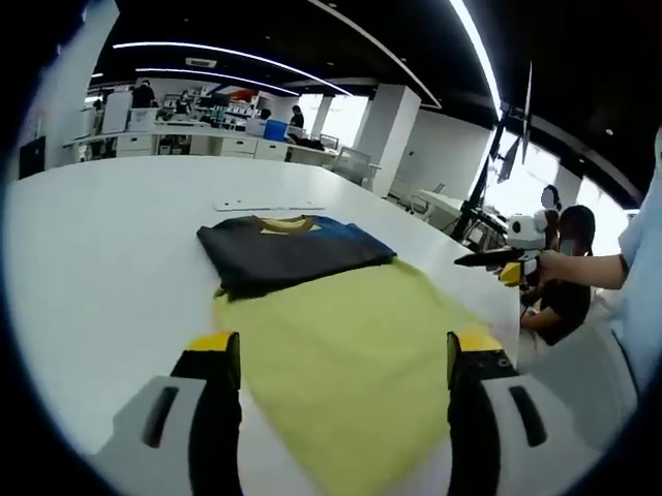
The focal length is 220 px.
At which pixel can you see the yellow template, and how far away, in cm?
[352, 362], 19.2 cm

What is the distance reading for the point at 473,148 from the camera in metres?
3.93

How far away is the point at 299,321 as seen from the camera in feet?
0.72

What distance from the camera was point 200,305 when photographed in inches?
7.38

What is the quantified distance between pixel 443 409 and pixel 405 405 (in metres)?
0.05

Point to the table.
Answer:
(93, 248)

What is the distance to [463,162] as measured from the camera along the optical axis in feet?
13.58

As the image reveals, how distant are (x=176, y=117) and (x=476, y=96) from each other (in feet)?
21.45

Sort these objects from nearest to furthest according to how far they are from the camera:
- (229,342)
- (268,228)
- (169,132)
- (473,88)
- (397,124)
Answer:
(229,342)
(268,228)
(169,132)
(473,88)
(397,124)

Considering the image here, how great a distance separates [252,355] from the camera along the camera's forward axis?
163mm

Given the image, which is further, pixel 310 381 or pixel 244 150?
pixel 244 150

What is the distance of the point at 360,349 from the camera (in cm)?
21.0

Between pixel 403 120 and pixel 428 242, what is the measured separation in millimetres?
4416

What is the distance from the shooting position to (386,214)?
73.6 centimetres

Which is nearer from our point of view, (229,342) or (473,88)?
(229,342)

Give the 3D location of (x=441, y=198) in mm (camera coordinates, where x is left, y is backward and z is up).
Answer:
(-1093, -2190, 482)

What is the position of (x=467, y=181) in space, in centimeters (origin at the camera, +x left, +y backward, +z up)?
(-279.0, -414.6, 136.8)

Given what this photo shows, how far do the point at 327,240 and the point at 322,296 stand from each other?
14.7 centimetres

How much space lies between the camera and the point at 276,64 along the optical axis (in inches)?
151.13
